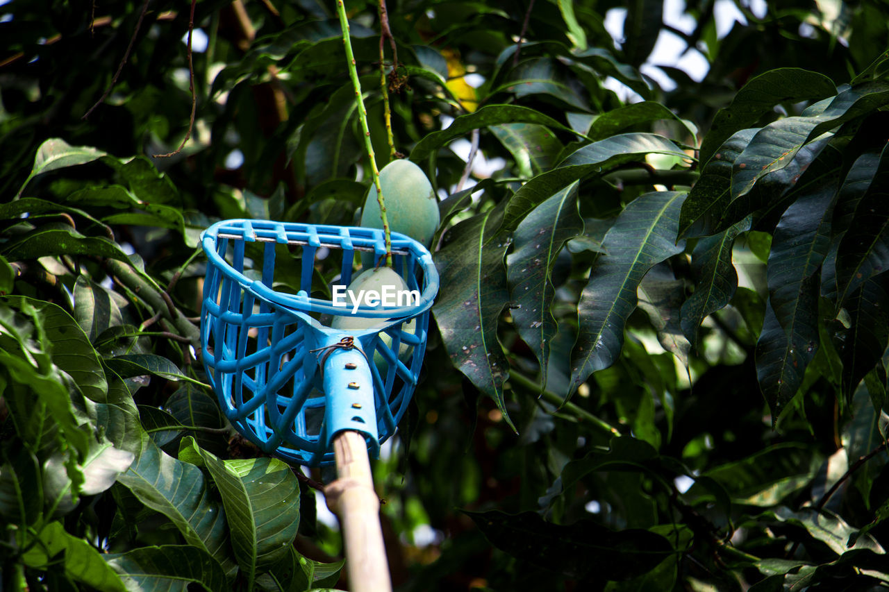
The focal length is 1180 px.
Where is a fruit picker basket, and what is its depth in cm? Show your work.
Pixel: (301, 341)
Edge pixels: (244, 219), (377, 452)
Size in the image = sqrt((377 - 244)^2 + (452 - 219)^2) = 268 px
Actual size ≈ 19.5 cm
Distance from the camera = focal length * actual size / size in the image = 1180 * 19.5 / 268 = 85.9 cm
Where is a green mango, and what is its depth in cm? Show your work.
Pixel: (364, 323)
Edge pixels: (367, 269), (384, 374)
Size in the image = sqrt((384 - 367)^2 + (374 - 269)^2) = 106 px
Actual size ≈ 7.9 cm
Distance from the camera = focal length * actual size / size in the image = 1180 * 7.9 / 106 = 87.9 cm
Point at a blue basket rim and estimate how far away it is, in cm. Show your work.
Pixel: (317, 242)
Edge pixels: (200, 238), (438, 281)
Size in the image = sqrt((438 - 200)^2 + (281 - 238)^2) = 242 px
Actual size ≈ 18.1 cm
Distance from the camera = focal length * actual size / size in the image = 1180 * 18.1 / 242 = 88.3 cm
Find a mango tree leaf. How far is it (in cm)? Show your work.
Pixel: (793, 297)
Edge pixels: (774, 418), (821, 187)
Size in the image = sqrt((821 - 774)^2 + (418 - 187)^2) = 236 px
Actual size ≈ 17.8 cm
Distance from the camera = focal length * actual size / size in the image = 1180 * 17.8 / 236 = 89.0 cm
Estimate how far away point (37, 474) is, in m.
0.771
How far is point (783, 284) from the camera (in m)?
0.892
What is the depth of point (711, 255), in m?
0.922
